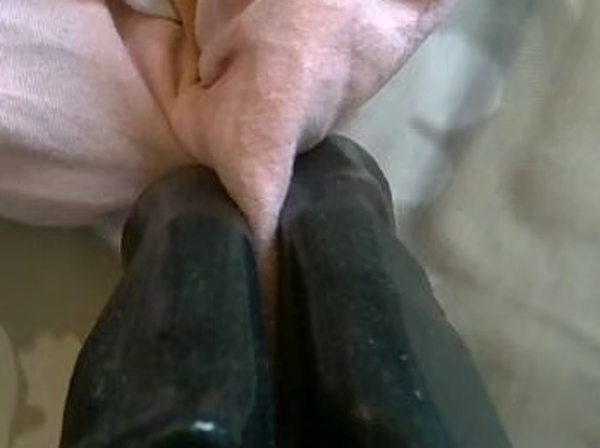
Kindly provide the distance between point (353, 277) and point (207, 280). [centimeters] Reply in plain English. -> Going straight from point (353, 277) to point (207, 280) covers 1.3 centimeters.
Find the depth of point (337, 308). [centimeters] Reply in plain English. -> The scene depth at point (337, 308) is 6.2 centimeters.
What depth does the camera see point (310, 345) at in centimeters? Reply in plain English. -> The distance from the camera to point (310, 345) is 6.2 centimeters.
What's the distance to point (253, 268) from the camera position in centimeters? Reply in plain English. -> From the viewpoint of this photo, point (253, 268) is 6.8 centimeters away.
